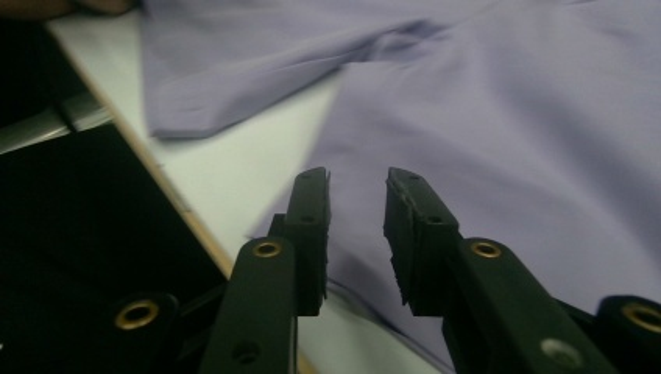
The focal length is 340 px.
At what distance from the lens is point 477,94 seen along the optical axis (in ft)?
0.600

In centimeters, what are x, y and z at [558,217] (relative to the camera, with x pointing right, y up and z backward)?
(9.3, -1.3, -13.7)

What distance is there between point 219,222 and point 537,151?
0.482ft

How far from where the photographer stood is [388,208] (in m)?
0.099

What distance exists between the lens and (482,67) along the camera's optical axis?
19.7 centimetres

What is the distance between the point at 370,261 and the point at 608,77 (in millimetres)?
186

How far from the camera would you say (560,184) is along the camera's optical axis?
0.147 metres

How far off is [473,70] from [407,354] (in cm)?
16.0

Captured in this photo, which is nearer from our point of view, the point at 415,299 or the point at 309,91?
the point at 415,299

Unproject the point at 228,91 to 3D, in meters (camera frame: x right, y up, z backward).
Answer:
(-0.055, 0.052, -0.183)

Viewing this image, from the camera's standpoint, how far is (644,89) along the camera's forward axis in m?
0.187

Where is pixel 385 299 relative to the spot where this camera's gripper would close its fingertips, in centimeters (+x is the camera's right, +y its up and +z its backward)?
(1.1, -3.3, -0.6)

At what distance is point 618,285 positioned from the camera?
121 mm

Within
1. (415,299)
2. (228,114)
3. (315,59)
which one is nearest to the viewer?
(415,299)

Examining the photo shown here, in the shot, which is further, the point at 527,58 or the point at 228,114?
the point at 527,58

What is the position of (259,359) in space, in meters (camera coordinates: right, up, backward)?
(-0.010, -0.024, -0.047)

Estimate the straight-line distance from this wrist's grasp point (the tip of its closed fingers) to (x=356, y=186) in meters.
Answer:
0.032

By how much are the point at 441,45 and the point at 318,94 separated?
0.089 metres

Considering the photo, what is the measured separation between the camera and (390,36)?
21.4 centimetres

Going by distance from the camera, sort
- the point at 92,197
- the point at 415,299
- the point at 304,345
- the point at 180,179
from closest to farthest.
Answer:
the point at 415,299 < the point at 304,345 < the point at 180,179 < the point at 92,197

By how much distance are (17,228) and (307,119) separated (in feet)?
0.745

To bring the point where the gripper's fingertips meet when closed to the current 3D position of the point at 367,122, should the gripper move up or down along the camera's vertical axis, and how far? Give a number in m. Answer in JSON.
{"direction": "up", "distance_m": 0.039}

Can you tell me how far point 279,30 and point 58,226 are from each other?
0.209m

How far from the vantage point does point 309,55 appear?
19.8cm

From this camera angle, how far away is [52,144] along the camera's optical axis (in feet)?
0.947

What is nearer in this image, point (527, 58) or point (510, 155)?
point (510, 155)

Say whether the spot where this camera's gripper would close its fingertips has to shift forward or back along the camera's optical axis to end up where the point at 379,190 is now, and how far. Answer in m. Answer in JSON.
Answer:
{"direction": "forward", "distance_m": 0.028}
